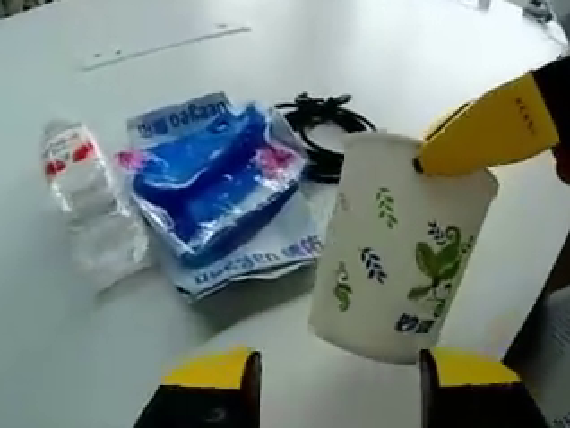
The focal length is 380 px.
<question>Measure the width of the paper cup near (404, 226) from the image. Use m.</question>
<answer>0.054 m</answer>
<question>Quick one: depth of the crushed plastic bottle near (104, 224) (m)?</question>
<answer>0.205 m</answer>
